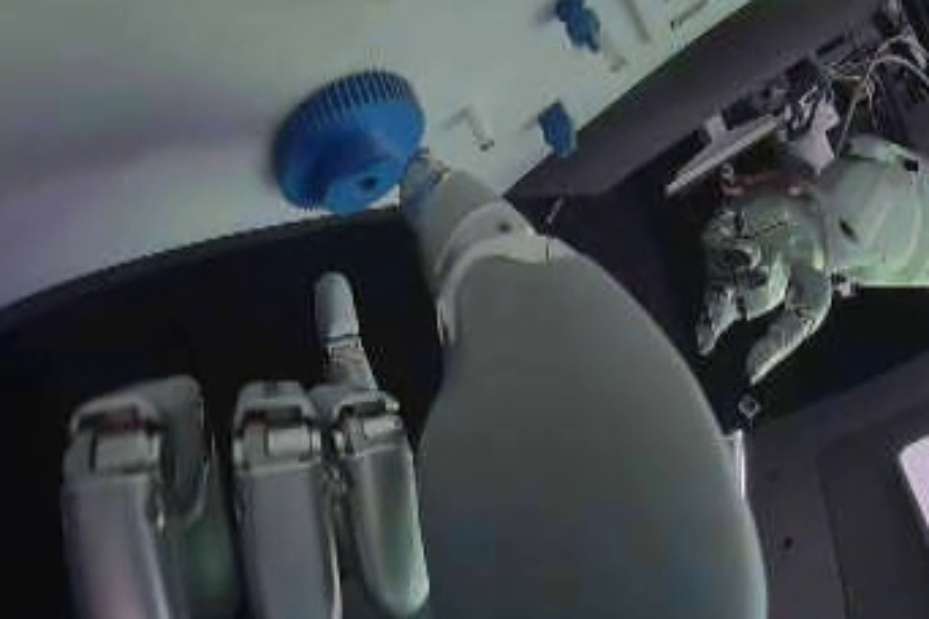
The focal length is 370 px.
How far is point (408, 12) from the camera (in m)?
0.09
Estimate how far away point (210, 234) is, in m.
0.14
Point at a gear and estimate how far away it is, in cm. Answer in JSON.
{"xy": [354, 139], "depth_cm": 11.5}
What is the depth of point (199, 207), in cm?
11.9
